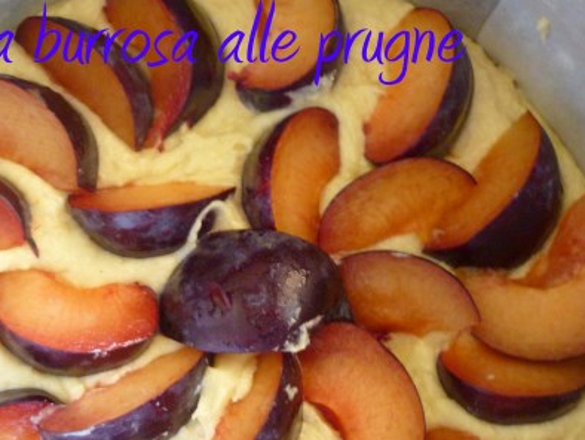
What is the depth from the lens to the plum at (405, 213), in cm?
25.5
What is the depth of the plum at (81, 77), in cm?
27.0
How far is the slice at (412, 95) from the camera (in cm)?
27.2
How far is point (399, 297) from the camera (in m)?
0.240
